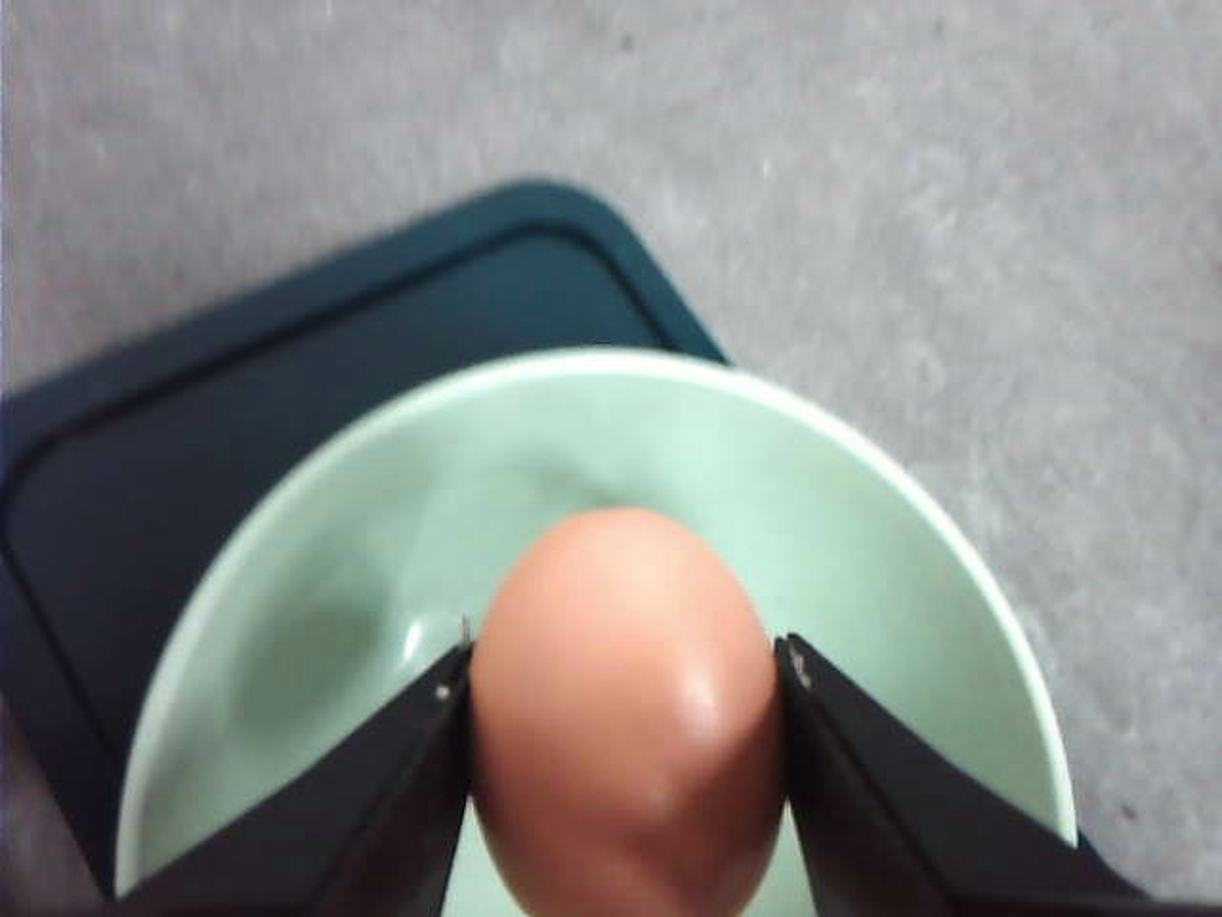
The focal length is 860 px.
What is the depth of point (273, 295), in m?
0.200
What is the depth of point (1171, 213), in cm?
27.8
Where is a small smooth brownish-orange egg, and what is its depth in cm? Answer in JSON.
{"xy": [625, 702], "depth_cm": 9.9}
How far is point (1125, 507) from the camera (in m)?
0.234
